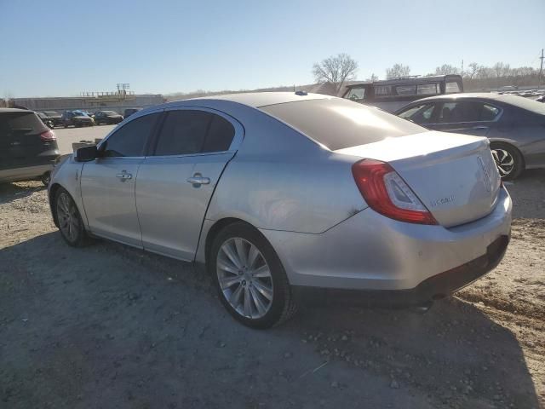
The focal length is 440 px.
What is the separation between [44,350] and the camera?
2.98m

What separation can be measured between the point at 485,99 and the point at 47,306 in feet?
23.1

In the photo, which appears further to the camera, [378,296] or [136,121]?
[136,121]

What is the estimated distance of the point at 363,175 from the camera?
238 cm

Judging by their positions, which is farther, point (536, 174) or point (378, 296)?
point (536, 174)

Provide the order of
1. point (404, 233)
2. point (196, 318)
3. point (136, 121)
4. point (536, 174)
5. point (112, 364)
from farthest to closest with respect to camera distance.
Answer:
point (536, 174) > point (136, 121) > point (196, 318) > point (112, 364) > point (404, 233)

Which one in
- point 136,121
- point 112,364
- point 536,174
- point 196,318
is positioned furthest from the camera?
point 536,174

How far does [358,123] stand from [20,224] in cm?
539

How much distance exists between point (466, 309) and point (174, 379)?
2060 millimetres

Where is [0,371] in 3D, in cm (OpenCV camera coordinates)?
(-172, 106, 278)

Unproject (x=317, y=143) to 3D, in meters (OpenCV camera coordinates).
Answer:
(0.28, -0.38, 2.71)

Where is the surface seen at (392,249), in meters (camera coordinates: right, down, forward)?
(0.63, 0.24, 2.31)

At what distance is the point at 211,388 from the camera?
2.51 meters

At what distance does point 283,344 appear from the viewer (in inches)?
113

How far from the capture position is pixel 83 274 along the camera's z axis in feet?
13.9

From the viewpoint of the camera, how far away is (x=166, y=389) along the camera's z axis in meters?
2.52

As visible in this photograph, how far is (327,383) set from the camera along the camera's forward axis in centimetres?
247

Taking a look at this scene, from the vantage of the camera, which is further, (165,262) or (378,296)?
(165,262)

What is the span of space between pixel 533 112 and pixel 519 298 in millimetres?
4662

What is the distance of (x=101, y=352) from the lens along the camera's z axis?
292 cm

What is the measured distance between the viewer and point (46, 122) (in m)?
40.0

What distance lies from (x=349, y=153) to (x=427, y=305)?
965 millimetres

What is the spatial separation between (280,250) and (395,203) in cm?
77
